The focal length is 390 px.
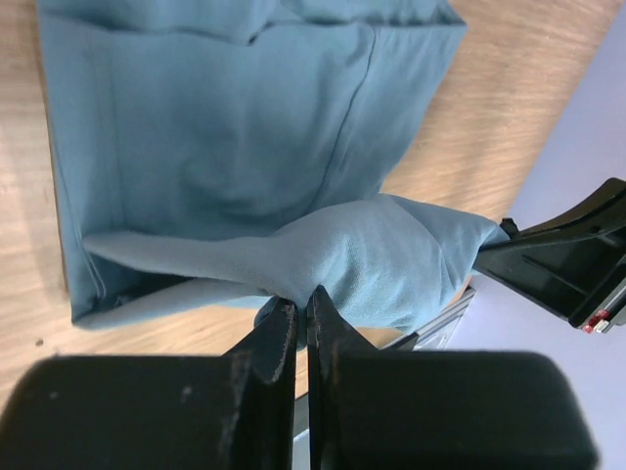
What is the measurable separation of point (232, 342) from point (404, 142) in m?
0.243

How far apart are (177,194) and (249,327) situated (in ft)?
0.583

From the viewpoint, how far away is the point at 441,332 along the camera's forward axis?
84.7 cm

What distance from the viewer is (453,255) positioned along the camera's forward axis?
0.236m

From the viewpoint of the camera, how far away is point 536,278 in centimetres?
27.4

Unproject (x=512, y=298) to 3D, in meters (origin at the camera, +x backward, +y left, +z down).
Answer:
(-0.778, -0.404, 0.124)

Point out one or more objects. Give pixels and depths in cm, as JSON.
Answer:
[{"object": "grey-blue t-shirt", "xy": [245, 147], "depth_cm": 24.6}]

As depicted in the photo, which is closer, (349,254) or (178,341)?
(349,254)

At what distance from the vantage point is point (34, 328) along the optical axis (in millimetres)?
225

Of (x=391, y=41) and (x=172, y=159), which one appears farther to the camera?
(x=391, y=41)

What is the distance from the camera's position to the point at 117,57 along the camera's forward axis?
0.572ft

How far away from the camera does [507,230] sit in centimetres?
28.2

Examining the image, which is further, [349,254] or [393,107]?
[393,107]

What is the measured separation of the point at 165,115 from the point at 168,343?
0.611 ft

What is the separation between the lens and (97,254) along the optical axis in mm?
207

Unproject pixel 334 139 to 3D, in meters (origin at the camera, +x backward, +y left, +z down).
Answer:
(-0.293, -0.015, -0.075)

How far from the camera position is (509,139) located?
20.23 inches

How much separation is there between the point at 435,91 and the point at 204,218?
0.781 feet
